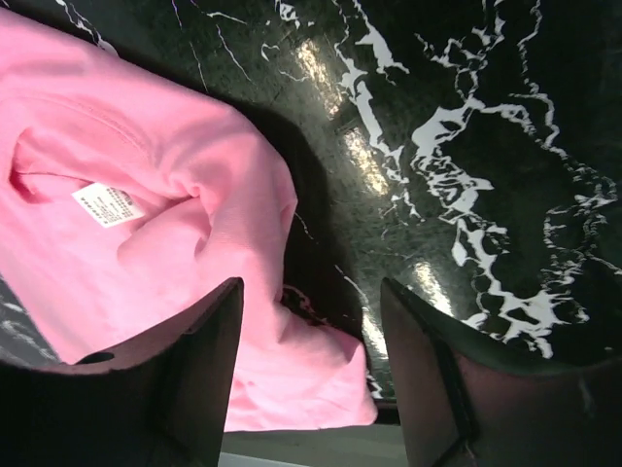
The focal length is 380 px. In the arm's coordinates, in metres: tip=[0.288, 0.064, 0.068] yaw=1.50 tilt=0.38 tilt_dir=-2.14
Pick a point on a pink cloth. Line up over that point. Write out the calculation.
Pink cloth: pixel (87, 119)
Where the gripper would land: (351, 202)
Gap right in the picture: about -0.140 m
Gap up in the picture: about 0.033 m
Picture right, in the arm's axes = (cos(yaw), sin(yaw)) = (cos(1.50), sin(1.50)) = (0.071, 0.997)
Picture up, in the arm's axes = (-sin(yaw), cos(yaw)) = (-0.997, 0.071)
Move = gap right * picture right + gap up * picture up = -0.140 * (0.071, 0.997) + 0.033 * (-0.997, 0.071) = (-0.043, -0.137) m
Target = tip + move = (0.288, 0.064) + (-0.043, -0.137) = (0.245, -0.073) m
Length of the move = sqrt((-0.043)^2 + (-0.137)^2) = 0.144 m
Lined up before the move (within 0.02 m)? 0.144 >= 0.02, so no
